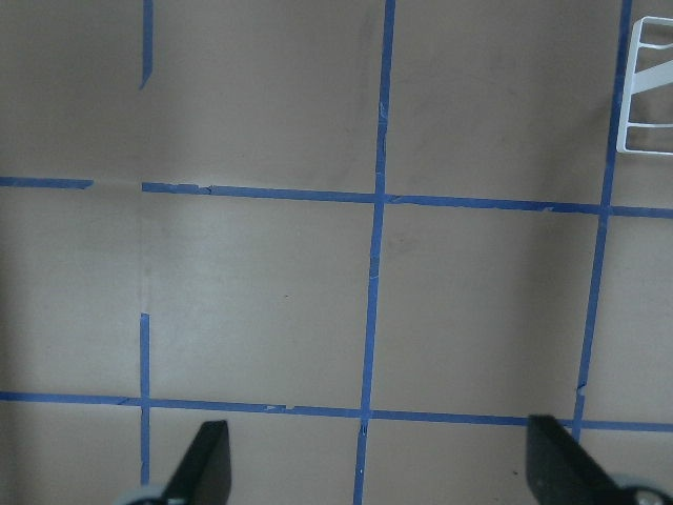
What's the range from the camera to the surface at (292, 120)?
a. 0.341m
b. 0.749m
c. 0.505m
c. 0.505m
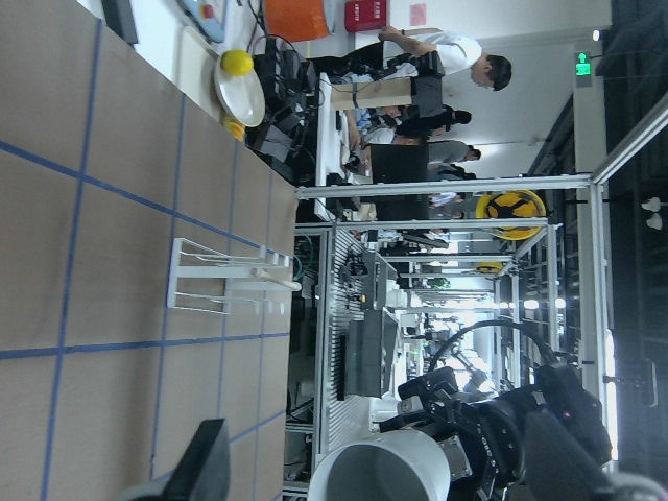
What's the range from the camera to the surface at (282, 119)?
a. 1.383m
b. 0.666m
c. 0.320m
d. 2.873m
a. 1.383m
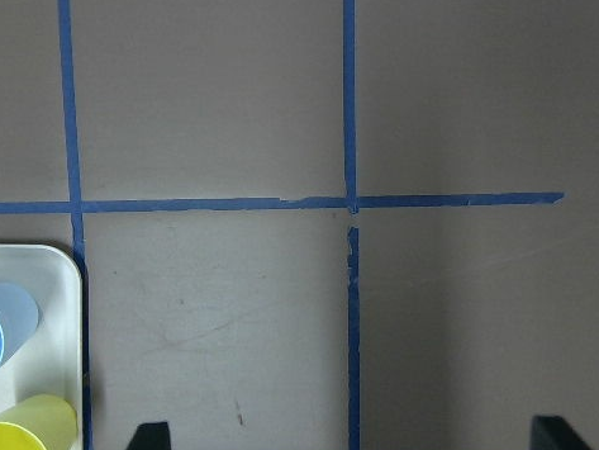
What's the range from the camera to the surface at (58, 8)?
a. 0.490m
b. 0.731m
a. 0.490m
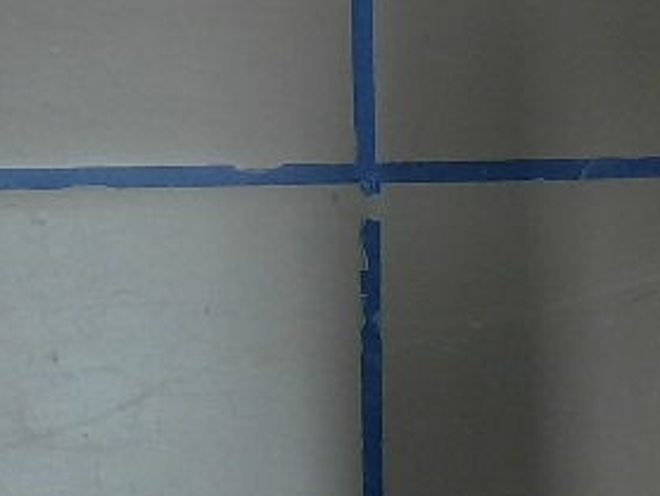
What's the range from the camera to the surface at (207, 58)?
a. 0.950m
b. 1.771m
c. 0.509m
c. 0.509m
